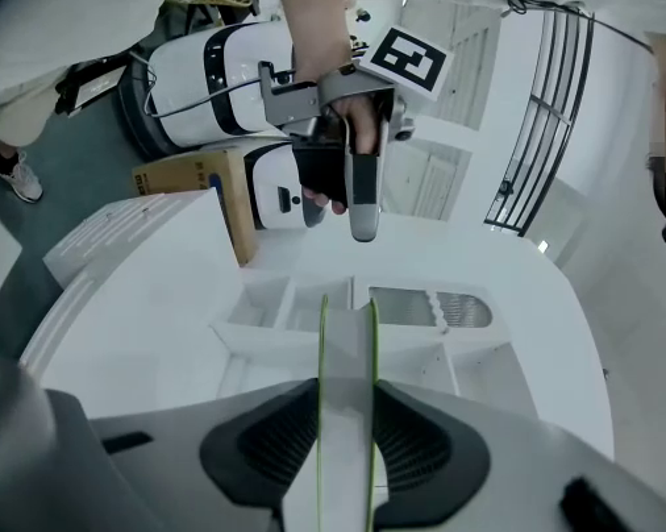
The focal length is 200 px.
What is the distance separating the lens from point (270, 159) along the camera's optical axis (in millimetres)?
1066

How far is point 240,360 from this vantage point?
736 millimetres

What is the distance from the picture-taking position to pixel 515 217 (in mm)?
2029

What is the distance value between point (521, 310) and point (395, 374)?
1.153m

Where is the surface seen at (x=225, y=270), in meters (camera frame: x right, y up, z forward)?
(-0.422, -0.013, 0.734)

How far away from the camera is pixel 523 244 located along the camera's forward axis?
1910mm

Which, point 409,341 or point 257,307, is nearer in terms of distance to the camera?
point 409,341

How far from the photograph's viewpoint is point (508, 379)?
20.96 inches

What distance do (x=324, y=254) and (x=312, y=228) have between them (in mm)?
359

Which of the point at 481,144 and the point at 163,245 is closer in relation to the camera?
the point at 163,245

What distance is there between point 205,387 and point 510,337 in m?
1.167

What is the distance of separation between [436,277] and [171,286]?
55.68 inches

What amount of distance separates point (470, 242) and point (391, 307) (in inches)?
62.43

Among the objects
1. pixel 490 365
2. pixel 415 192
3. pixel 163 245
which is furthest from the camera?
pixel 415 192

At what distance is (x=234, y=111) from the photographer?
758 mm

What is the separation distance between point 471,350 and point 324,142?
839 millimetres

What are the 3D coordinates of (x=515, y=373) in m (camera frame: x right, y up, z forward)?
(0.688, -0.394, 0.511)

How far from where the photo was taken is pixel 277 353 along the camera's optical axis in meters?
0.700

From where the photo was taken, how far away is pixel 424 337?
0.598 metres

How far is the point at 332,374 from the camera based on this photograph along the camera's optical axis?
0.100m

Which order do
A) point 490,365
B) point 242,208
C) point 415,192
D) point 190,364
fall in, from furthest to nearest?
point 415,192 → point 242,208 → point 490,365 → point 190,364

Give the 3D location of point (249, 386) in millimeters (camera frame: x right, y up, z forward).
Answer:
(-336, -467, 671)
